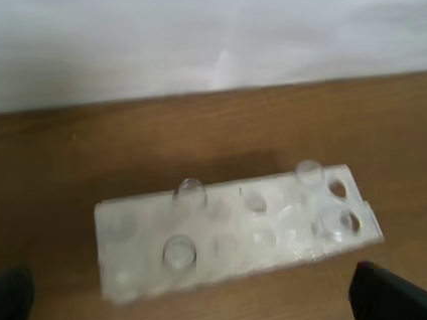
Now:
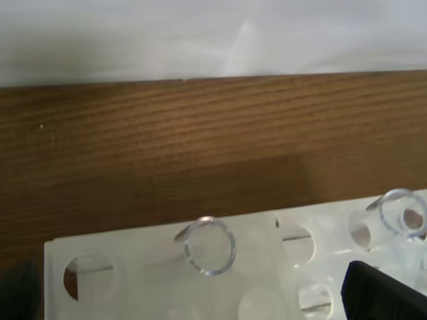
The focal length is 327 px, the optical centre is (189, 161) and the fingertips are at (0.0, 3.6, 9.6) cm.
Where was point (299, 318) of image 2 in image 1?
[253, 249]
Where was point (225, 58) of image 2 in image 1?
[210, 77]
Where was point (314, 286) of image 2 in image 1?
[265, 231]
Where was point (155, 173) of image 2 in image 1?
[160, 167]
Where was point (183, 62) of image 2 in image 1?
[178, 82]
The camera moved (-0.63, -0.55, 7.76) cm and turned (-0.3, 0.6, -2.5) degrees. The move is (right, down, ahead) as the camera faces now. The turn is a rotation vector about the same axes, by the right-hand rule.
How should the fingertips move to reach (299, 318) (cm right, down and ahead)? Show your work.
Same point in image 1: (253, 249)
Lens distortion: small
Corrected for the turn = (253, 249) rotated by (0.3, -0.6, 2.5) degrees = (246, 250)
Parallax in y = 250 - 318 = -68 px
Pixels from centre = 250 - 161 = 89 px
Depth = (focal length * move down - pixels from centre * move ahead) / parallax = (327 * (-0.55) - 89 * 7.76) / (-68) = (-179.85 - 690.64) / (-68) = -870.49 / (-68) = 12.8 cm
Right of the camera = (x - centre x) * depth / focal length = (299 - 189) * 12.8 / 327 = 4.3 cm
Down from the camera = (y - centre y) * depth / focal length = (318 - 161) * 12.8 / 327 = 6.1 cm
Offset = (right, down, depth) - fingertips = (4.3, 6.1, 12.8) - (0.0, 3.6, 9.6) = (4.3, 2.5, 3.2) cm
Between the fingers? no
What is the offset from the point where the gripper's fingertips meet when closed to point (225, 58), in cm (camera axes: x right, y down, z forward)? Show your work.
Same point in image 1: (210, 77)
Lens distortion: small
Corrected for the turn = (210, 77) rotated by (0.3, -0.6, 2.5) degrees = (210, 76)
Parallax in y = 76 - 58 = 18 px
Pixels from centre = 76 - 161 = -85 px
Depth = (focal length * move down - pixels from centre * move ahead) / parallax = (327 * (-0.55) - (-85) * 7.76) / 18 = (-179.85 - (-659.6)) / 18 = 479.75 / 18 = 26.7 cm
Right of the camera = (x - centre x) * depth / focal length = (225 - 189) * 26.7 / 327 = 2.9 cm
Down from the camera = (y - centre y) * depth / focal length = (58 - 161) * 26.7 / 327 = -8.4 cm
Offset = (right, down, depth) - fingertips = (2.9, -8.4, 26.7) - (0.0, 3.6, 9.6) = (2.9, -12.0, 17.1) cm
Between the fingers? no
